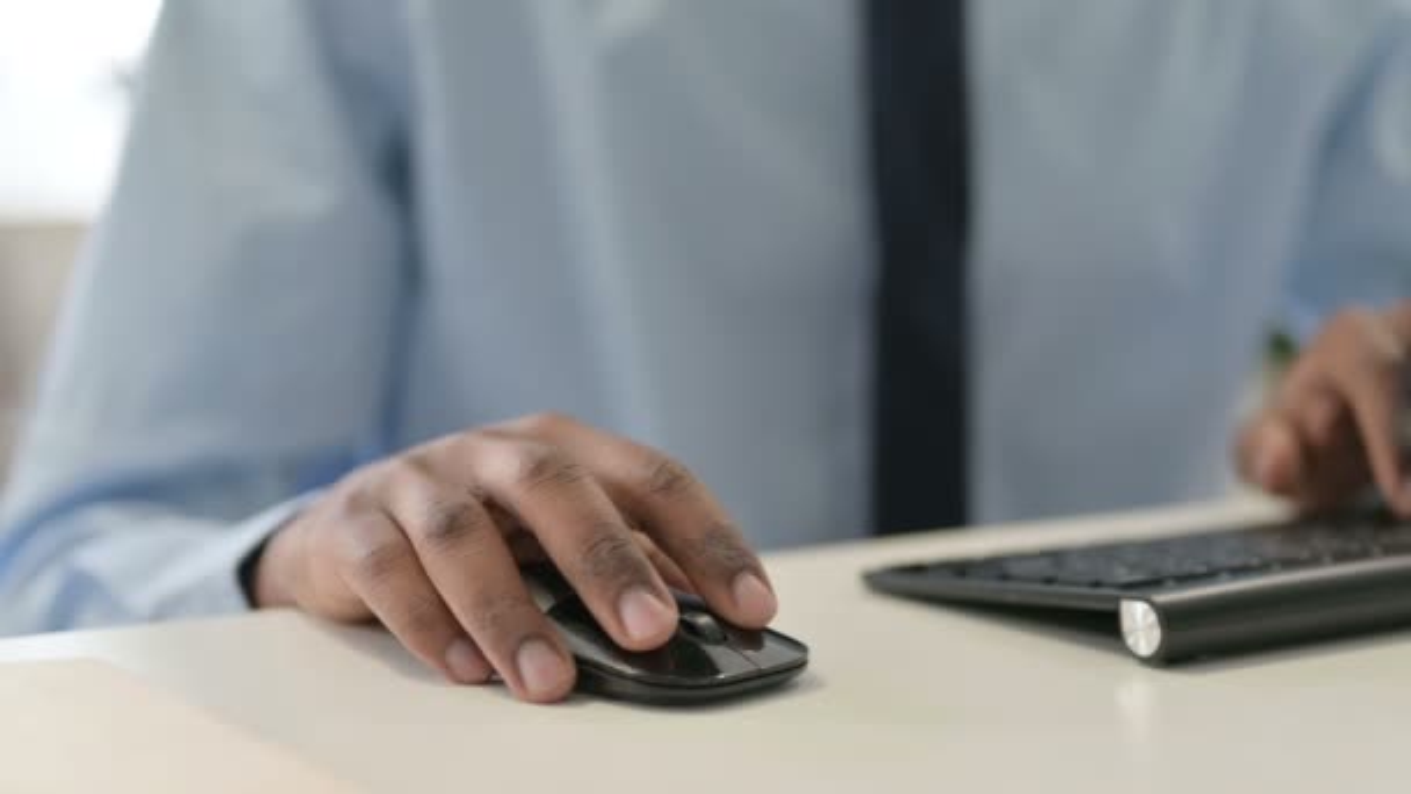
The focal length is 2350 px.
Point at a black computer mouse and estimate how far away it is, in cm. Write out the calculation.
Location: (674, 662)
Opposite edges: (546, 614), (801, 672)
Span in pixels = sqrt((801 - 546)^2 + (672 - 614)^2) = 262 px
Real span ≈ 8.2 cm
Depth = focal length * real span / span in pixels = 2350 * 8.2 / 262 = 73.5 cm
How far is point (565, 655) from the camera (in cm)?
74.1
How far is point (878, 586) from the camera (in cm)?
89.8
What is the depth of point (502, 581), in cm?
76.3
